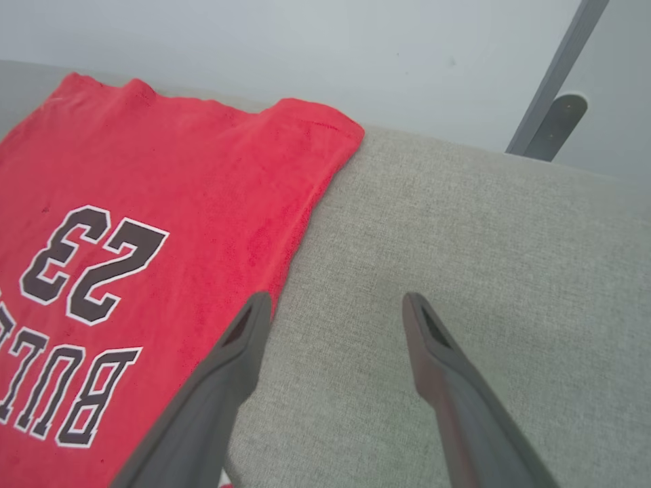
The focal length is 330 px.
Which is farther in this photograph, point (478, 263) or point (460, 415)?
point (478, 263)

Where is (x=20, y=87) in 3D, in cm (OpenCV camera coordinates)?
(-33.2, -17.0, 35.4)

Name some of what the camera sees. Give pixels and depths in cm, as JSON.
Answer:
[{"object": "grey pole", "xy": [550, 88], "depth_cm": 36.2}]

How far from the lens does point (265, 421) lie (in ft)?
0.63

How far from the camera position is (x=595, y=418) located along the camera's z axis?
182mm

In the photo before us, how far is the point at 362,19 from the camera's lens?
0.35 m

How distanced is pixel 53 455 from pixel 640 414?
0.35 meters

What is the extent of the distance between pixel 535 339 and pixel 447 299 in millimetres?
57

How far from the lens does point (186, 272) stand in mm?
233

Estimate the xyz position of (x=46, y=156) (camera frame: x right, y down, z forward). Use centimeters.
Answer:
(-25.1, -7.9, 29.9)

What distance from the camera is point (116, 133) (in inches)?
11.97

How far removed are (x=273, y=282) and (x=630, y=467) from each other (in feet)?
0.75

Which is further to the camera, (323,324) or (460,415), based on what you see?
(323,324)

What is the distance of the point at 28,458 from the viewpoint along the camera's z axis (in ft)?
0.66

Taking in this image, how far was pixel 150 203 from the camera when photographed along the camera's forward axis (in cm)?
26.3

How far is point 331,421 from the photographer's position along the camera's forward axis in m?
0.19

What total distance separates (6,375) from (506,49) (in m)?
0.50
